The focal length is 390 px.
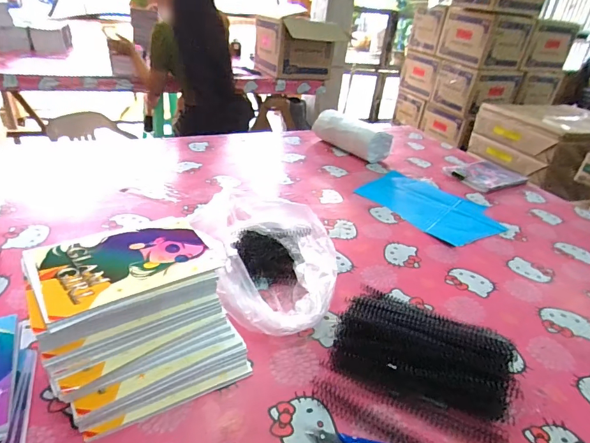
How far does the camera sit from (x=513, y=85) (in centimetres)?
239.7

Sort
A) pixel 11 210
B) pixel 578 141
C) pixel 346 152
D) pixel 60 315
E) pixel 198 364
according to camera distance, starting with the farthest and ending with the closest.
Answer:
pixel 578 141 > pixel 346 152 > pixel 11 210 > pixel 198 364 > pixel 60 315

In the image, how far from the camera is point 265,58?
2155 millimetres

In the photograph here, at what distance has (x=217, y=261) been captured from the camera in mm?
506

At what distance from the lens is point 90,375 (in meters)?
0.416

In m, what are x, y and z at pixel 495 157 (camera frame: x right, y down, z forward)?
(1.175, -0.377, 2.277)

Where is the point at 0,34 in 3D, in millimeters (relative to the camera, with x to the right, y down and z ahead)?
(-1596, -1011, 2086)

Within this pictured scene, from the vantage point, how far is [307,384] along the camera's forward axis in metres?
0.498

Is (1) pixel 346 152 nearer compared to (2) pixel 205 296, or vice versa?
(2) pixel 205 296

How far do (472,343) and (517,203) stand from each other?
0.657m

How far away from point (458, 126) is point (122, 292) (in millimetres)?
2536

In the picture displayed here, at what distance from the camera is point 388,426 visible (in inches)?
17.88

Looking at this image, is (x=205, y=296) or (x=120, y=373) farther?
(x=205, y=296)

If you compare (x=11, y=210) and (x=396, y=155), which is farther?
(x=396, y=155)

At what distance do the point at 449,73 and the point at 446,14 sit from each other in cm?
34.3

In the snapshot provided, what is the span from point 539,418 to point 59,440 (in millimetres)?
567

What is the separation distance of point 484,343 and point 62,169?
3.275 feet

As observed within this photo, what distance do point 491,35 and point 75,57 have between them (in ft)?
7.941

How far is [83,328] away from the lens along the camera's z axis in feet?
1.349

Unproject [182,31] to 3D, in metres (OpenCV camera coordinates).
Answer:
(-0.442, -0.747, 1.521)

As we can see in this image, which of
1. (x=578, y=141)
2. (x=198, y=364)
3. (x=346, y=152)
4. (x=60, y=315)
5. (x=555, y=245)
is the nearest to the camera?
(x=60, y=315)

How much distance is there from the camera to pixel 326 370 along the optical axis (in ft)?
1.689

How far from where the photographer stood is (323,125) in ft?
4.213
